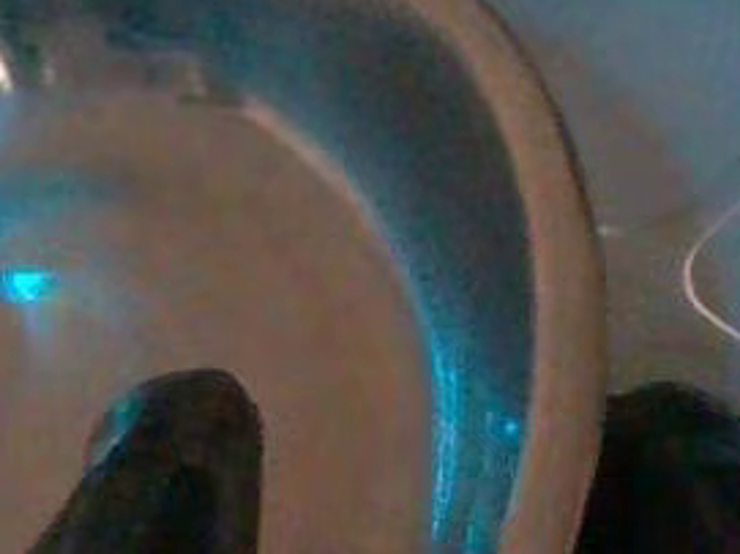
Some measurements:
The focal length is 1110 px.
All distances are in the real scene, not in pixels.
Straight-line distance, the spot at (370, 219) to the spot at (94, 266): 5 centimetres.
Straight-line distance, the spot at (211, 186) to the spot at (711, 173): 7 centimetres.
Straight-line distance, the spot at (724, 383) to the spot at (621, 115): 4 centimetres.
The distance from the camera to the spot at (211, 186) is 16 centimetres.
The camera sees the spot at (724, 383) at a depth of 11 centimetres.
